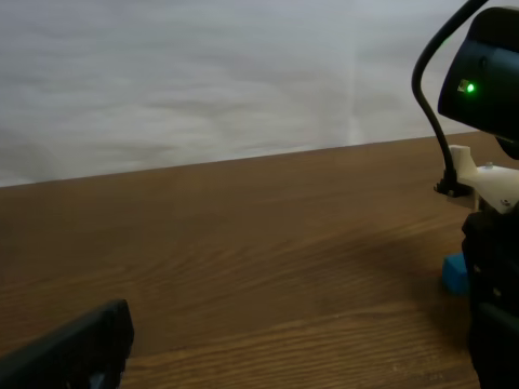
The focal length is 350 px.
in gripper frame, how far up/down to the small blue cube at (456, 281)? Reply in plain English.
Go 15.0cm down.
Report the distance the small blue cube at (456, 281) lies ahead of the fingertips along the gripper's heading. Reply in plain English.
I'd say 20.2cm.
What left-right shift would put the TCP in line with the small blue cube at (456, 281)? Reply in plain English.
Should be 14.2cm right.
